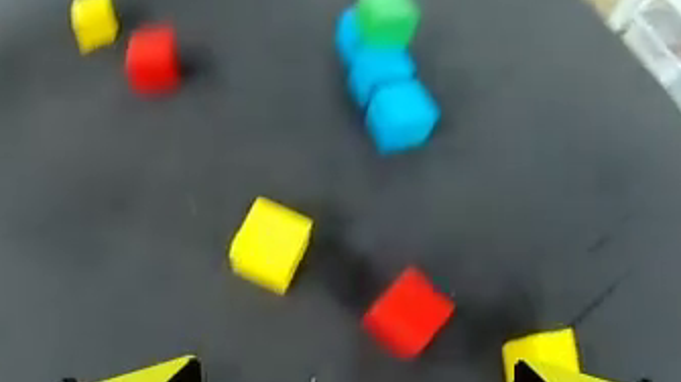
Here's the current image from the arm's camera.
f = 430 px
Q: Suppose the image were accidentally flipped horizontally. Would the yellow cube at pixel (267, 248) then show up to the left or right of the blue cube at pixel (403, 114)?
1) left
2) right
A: 2
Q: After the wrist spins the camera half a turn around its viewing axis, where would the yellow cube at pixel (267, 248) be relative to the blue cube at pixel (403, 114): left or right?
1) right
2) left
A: 1
